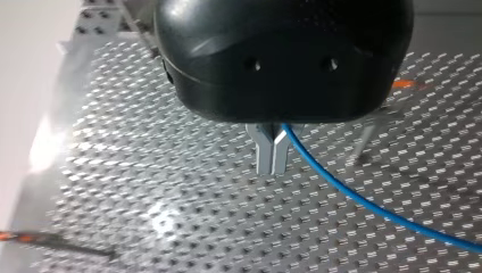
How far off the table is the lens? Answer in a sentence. The camera is 0.392 m above the table.
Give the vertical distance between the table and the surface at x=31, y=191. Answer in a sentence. Relative to the table, the height of the surface at x=31, y=191 is 0.000 m.
